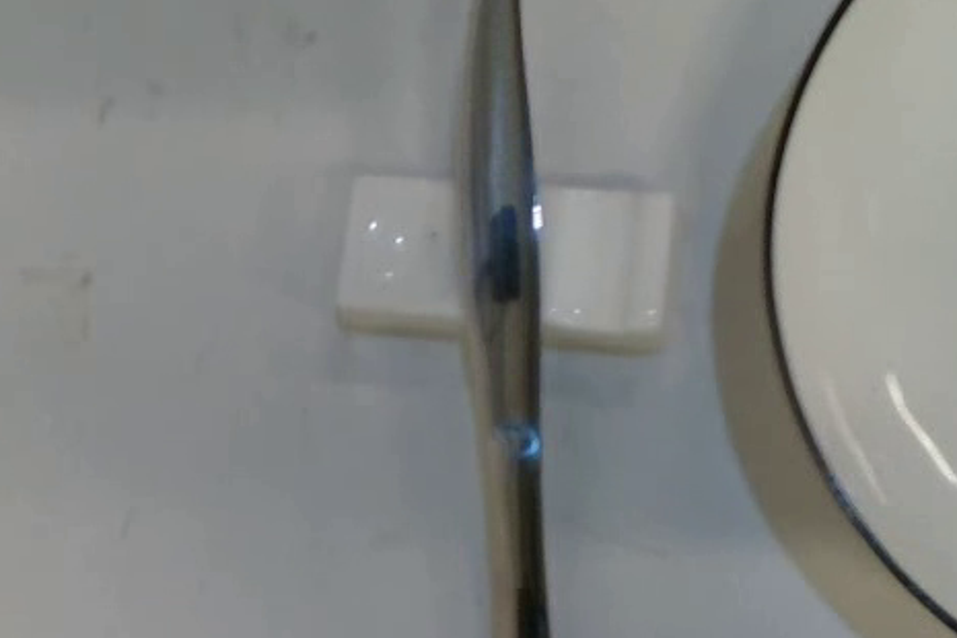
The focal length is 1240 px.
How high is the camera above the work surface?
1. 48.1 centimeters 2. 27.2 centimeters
2
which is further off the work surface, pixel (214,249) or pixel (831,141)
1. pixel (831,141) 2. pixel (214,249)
1
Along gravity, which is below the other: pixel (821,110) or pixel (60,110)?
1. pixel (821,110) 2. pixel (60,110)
2
